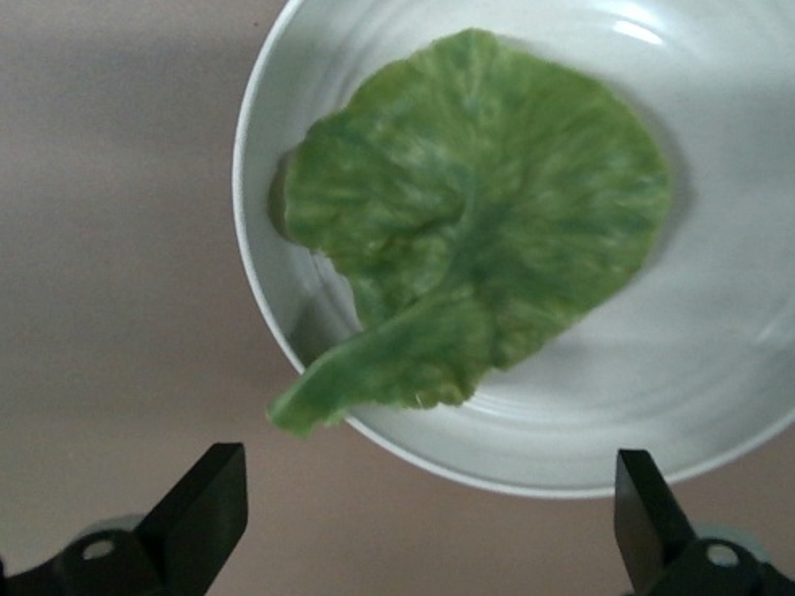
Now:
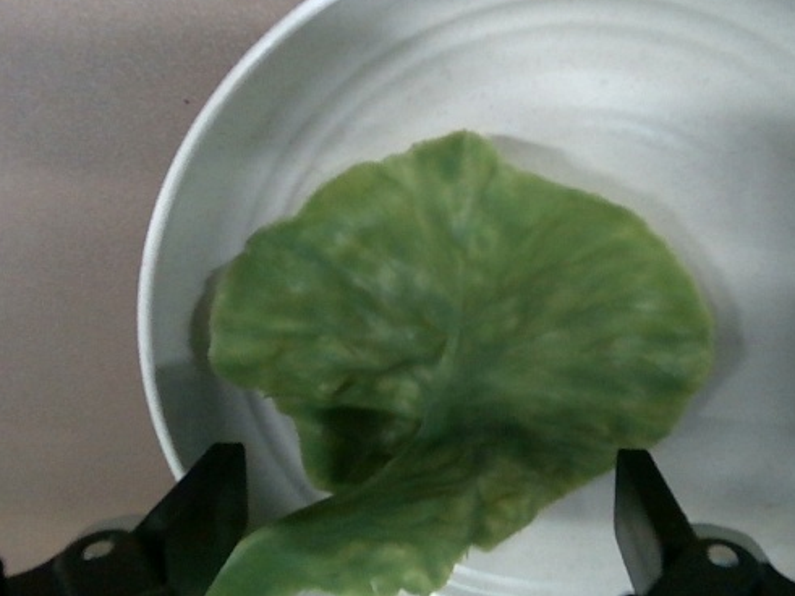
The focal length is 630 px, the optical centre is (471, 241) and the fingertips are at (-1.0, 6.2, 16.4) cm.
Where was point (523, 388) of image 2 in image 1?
[526, 236]
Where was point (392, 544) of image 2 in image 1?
[431, 364]
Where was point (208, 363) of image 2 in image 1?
[283, 225]
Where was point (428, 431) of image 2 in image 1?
[453, 274]
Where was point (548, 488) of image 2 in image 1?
[551, 322]
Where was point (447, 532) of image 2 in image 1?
[473, 352]
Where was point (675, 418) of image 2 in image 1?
[646, 253]
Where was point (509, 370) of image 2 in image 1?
[515, 223]
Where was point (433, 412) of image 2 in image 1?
[456, 259]
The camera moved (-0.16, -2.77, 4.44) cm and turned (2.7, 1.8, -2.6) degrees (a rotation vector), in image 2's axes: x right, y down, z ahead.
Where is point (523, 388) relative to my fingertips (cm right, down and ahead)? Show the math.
Same point in image 1: (526, 236)
Lens distortion: small
With the camera's turn undone = (526, 236) rotated by (-2.7, -1.8, 2.6) degrees = (506, 268)
Parallax in y = 268 - 388 = -120 px
Pixels from centre = 268 - 241 = 27 px
Depth = (focal length · move down - pixels from centre · move ahead) / parallax = (630 · (-2.77) - 27 · 4.44) / (-120) = (-1745.1 - 119.88) / (-120) = -1864.98 / (-120) = 15.5 cm
Right of the camera = (x - centre x) · depth / focal length = (523 - 471) · 15.5 / 630 = 1.3 cm
Down from the camera = (y - centre y) · depth / focal length = (388 - 241) · 15.5 / 630 = 3.6 cm
From the fingertips = (right, down, depth) - fingertips = (1.3, 3.6, 15.5) - (-1.0, 6.2, 16.4) = (2.3, -2.6, -0.9) cm
Between the fingers? no
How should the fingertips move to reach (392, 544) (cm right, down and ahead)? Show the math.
Same point in image 1: (431, 364)
Lens distortion: small
With the camera's turn undone = (431, 364) rotated by (-2.7, -1.8, 2.6) degrees = (404, 393)
Parallax in y = 393 - 544 = -151 px
Pixels from centre = 393 - 241 = 152 px
Depth = (focal length · move down - pixels from centre · move ahead) / parallax = (630 · (-2.77) - 152 · 4.44) / (-151) = (-1745.1 - 674.88) / (-151) = -2419.98 / (-151) = 16.0 cm
Right of the camera = (x - centre x) · depth / focal length = (392 - 471) · 16.0 / 630 = -2.0 cm
Down from the camera = (y - centre y) · depth / focal length = (544 - 241) · 16.0 / 630 = 7.7 cm
From the fingertips = (right, down, depth) - fingertips = (-2.0, 7.7, 16.0) - (-1.0, 6.2, 16.4) = (-1.0, 1.5, -0.4) cm
Between the fingers? maybe
